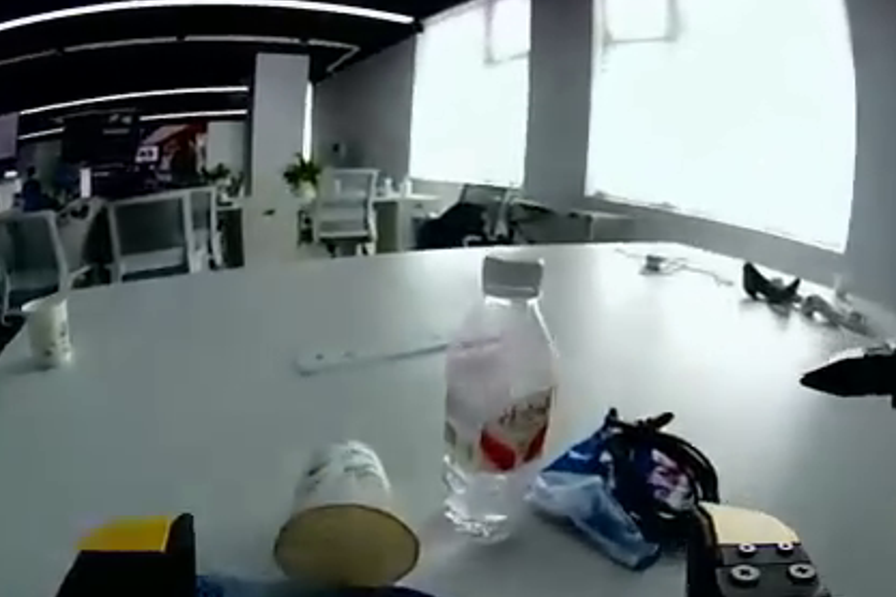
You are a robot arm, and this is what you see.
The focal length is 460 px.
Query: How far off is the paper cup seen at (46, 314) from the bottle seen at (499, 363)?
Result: 21.6 inches
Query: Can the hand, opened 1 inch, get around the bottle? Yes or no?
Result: No
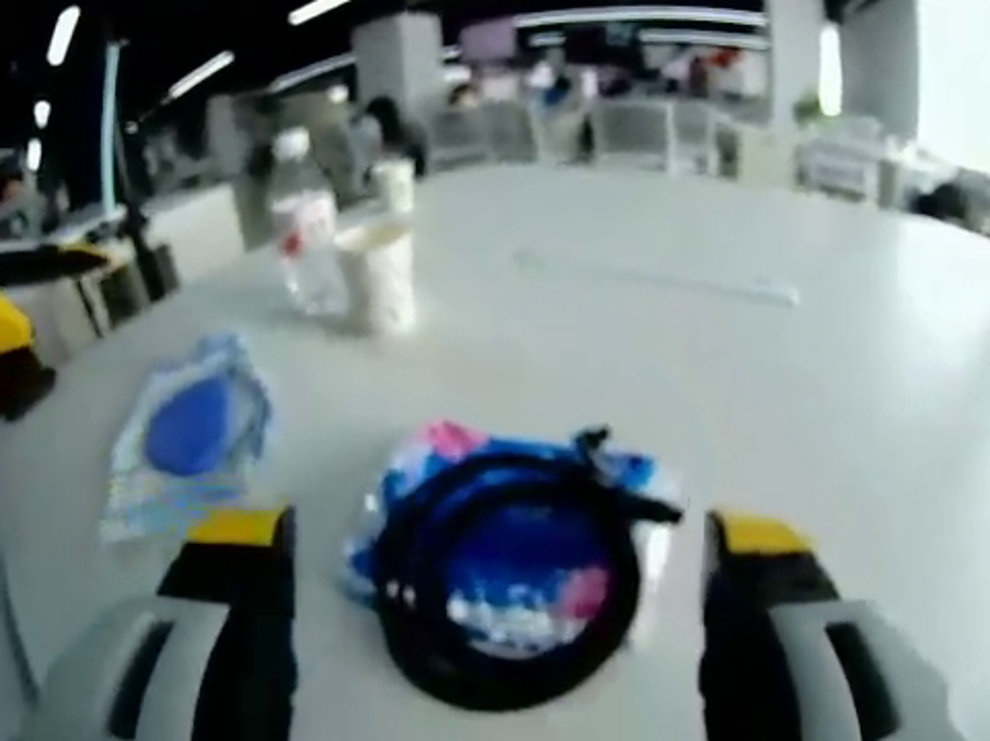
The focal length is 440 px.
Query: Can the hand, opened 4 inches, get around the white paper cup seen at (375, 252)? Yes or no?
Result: Yes
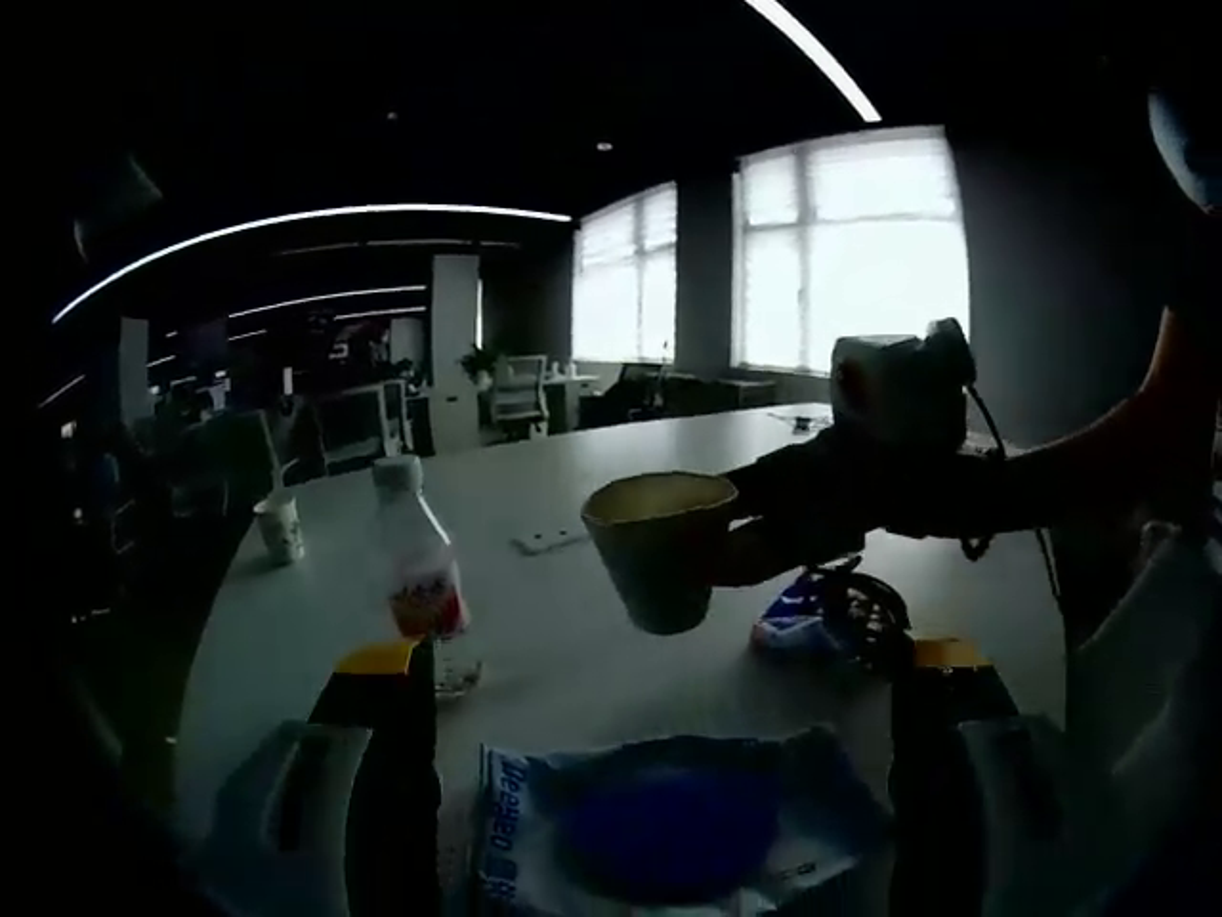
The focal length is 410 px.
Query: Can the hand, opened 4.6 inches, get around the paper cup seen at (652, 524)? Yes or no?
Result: Yes
